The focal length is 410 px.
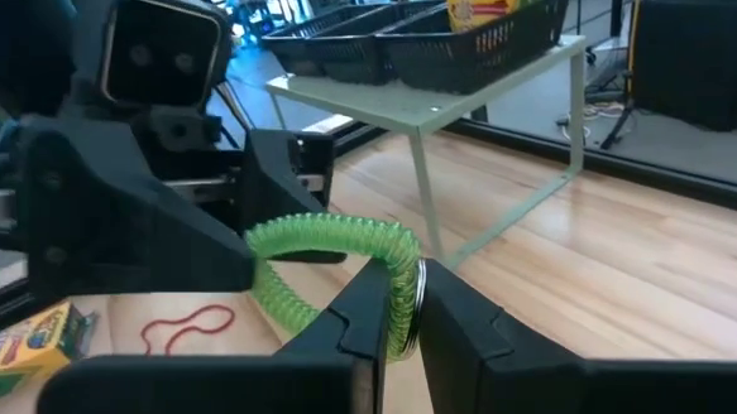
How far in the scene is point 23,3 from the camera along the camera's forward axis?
0.176 meters

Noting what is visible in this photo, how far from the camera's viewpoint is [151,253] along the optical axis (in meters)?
0.123

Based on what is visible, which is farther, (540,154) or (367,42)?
(540,154)

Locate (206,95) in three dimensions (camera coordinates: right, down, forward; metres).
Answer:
(-0.076, -0.053, 0.192)

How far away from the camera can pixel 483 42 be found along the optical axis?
324mm

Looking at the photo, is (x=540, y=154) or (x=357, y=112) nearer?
(x=357, y=112)

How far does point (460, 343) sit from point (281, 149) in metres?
0.136

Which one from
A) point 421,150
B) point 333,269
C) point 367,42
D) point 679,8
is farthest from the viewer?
point 679,8

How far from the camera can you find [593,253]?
370mm

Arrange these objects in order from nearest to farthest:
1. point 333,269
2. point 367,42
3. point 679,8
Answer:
1. point 367,42
2. point 333,269
3. point 679,8

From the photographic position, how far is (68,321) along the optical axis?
0.432m

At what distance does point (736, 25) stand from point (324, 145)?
224.9 cm

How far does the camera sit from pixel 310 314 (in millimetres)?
117

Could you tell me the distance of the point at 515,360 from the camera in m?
0.057

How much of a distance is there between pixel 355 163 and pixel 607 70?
108.82 inches

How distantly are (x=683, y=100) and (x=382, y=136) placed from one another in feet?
6.634

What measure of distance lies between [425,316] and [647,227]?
38.1 cm

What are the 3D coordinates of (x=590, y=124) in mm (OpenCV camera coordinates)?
(1236, -460, 2253)

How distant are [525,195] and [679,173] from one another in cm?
14.8

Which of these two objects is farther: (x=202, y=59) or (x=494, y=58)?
(x=494, y=58)

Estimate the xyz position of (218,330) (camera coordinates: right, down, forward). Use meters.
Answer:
(-0.147, 0.120, 0.401)

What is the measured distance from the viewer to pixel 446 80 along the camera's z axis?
35.3 cm

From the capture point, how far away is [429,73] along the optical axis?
36.4 centimetres
